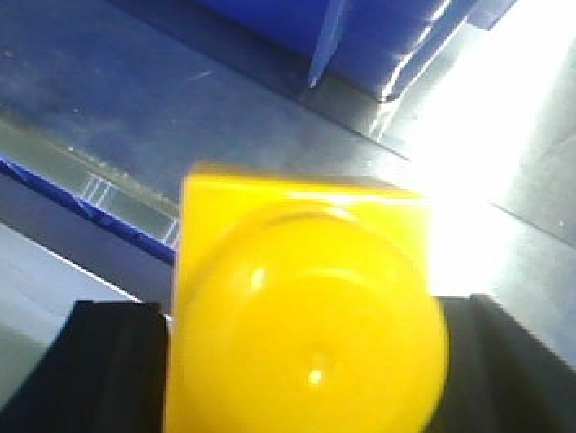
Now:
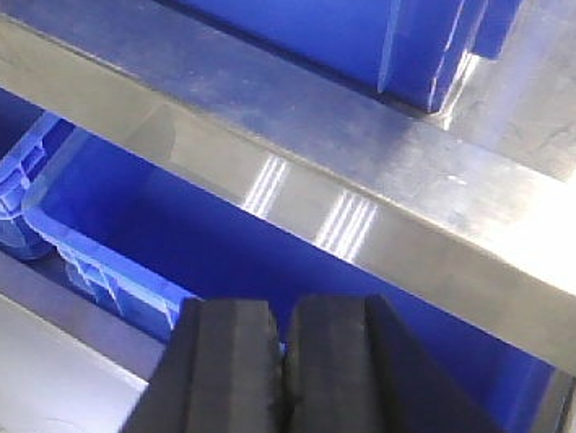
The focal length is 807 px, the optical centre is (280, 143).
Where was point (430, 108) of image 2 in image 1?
[385, 97]
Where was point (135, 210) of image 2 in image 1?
hidden
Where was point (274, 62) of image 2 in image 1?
[145, 37]
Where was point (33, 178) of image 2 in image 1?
out of view
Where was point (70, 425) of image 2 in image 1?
out of view
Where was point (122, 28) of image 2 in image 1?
out of view
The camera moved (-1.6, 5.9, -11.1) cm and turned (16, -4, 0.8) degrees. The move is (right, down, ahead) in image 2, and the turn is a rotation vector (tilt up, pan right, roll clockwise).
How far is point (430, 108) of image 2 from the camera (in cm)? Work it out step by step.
Match in image 1: (385, 97)
Lens distortion: small
With the camera's turn undone = (385, 97) rotated by (-16, 4, -0.8) degrees = (447, 324)
Shift in y = 324 - 108 = 216 px
Pixels from centre = 324 - 143 = 181 px
Depth = (focal length * move down - pixels from centre * move ahead) / shift = (807 * 5.9 - 181 * (-11.1)) / 216 = (4761.3 - (-2009.1)) / 216 = 6770.4 / 216 = 31.3 cm
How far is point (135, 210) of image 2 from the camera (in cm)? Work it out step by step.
Match in image 1: hidden, so can't triangulate
Depth by eye ~ 86.1 cm
